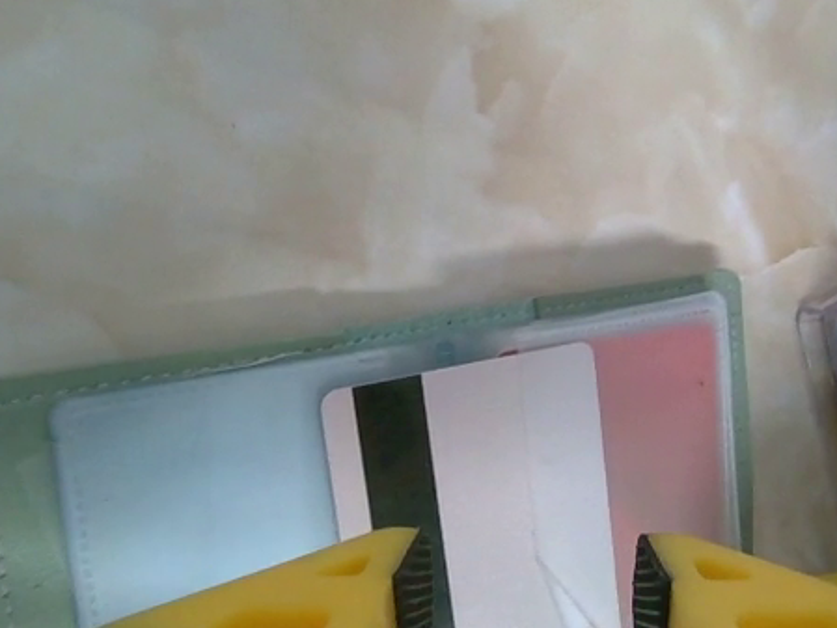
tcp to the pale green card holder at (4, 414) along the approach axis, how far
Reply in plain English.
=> The fingertips would draw even with the pale green card holder at (4, 414) after a forward move of 24 mm.
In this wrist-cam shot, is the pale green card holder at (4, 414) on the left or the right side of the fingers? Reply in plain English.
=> Aligning the TCP with the pale green card holder at (4, 414) requires a shift to the left.
